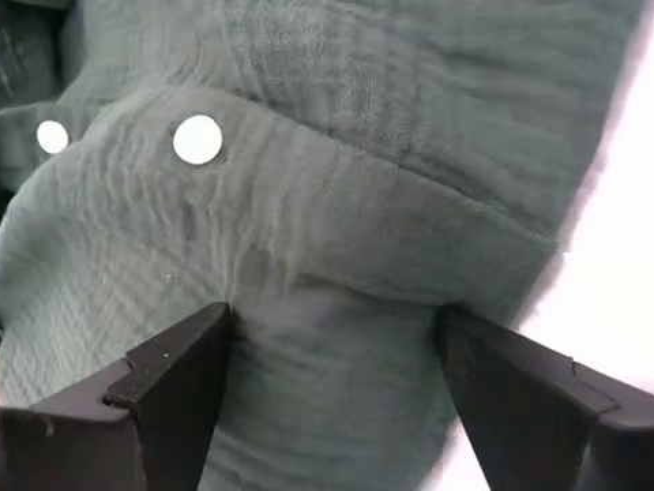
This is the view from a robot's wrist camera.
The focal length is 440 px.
Operator: I want to know the distance between the gripper fingertips and the green garment seen at (409,111). I need it in centimetres. A rough figure will do.
Robot: 5
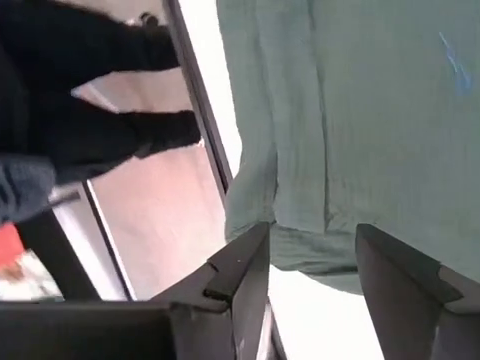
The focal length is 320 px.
Operator: I want to know the distance between the gripper fingertips and the green cloth seen at (413,154). I need it in centimetres. A rough figure will do.
Robot: 14
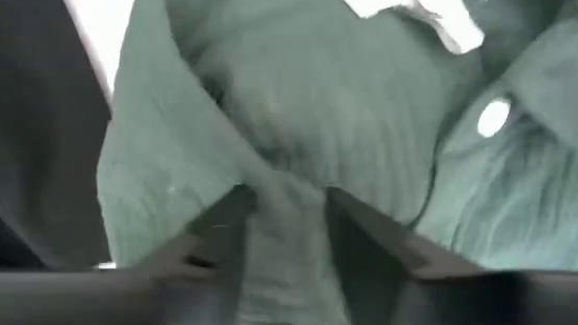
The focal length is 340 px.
Operator: I want to know the distance between the gripper fingertips and the black garment seen at (8,95). I need it in centimetres. A rough figure will do.
Robot: 18
